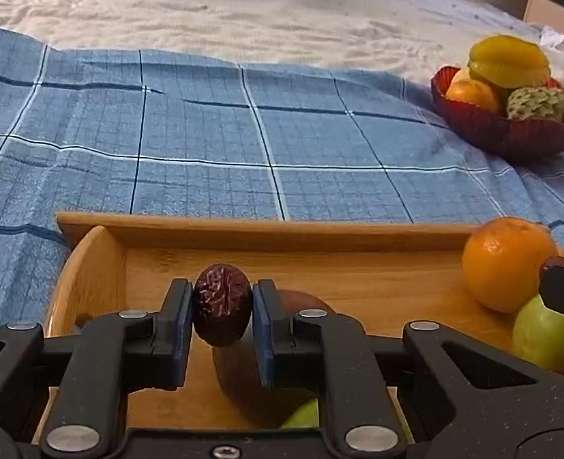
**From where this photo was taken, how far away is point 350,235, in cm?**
33.2 cm

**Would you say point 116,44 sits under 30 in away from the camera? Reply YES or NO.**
YES

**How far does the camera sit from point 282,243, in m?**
0.320 m

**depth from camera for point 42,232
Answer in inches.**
11.4 in

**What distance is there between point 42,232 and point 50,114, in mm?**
156 mm

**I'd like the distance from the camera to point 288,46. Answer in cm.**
70.9 cm

